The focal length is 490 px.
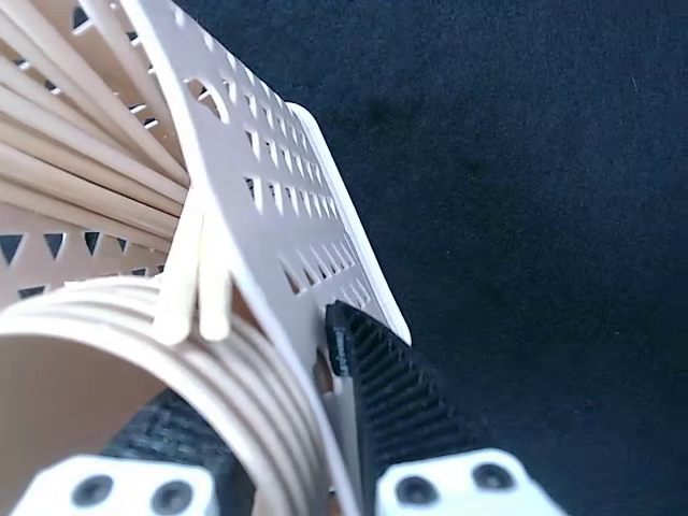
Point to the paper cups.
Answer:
[130, 356]

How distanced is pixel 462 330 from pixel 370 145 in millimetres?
90

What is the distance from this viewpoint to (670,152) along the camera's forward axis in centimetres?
19.7

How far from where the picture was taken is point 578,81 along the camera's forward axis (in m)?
0.197

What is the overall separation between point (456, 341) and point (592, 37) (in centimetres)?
13.5

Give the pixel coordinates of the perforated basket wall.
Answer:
(281,205)

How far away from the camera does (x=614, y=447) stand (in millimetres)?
213

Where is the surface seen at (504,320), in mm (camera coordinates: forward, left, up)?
(211, -72, -30)

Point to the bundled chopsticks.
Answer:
(75, 161)

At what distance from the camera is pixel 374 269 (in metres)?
0.203

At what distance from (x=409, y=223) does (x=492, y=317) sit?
5.5 cm

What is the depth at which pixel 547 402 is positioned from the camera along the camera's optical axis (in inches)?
8.41

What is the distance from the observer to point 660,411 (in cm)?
21.0

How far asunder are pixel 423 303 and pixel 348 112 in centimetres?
8.8

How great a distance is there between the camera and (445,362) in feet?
0.707

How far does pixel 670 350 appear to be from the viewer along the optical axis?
0.677 feet

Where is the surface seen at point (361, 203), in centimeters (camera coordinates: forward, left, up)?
(21.0, -1.0, 2.1)
